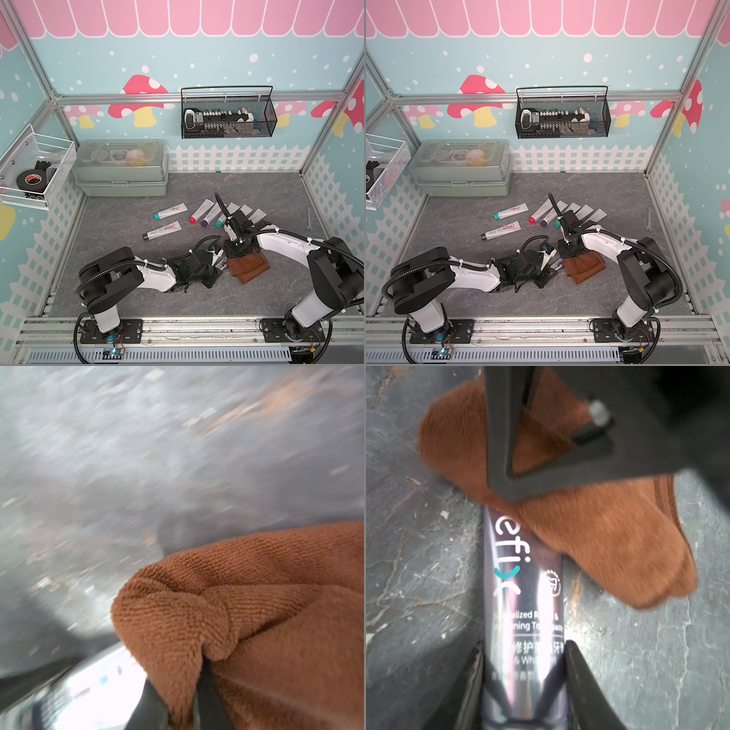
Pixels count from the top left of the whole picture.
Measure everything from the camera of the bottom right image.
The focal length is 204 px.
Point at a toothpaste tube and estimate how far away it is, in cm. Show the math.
Position in the image: (523, 584)
Endpoints: (484, 618), (564, 618)
Size in the image = 564 - 484 = 80 px
Physical size ~ 3.5 cm
Distance from the camera = focal length * physical size / size in the image = 204 * 3.5 / 80 = 8.9 cm
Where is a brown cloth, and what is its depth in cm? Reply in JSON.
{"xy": [608, 543], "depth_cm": 9.9}
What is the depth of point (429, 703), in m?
0.087
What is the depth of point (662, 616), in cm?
13.5
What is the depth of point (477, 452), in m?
0.092
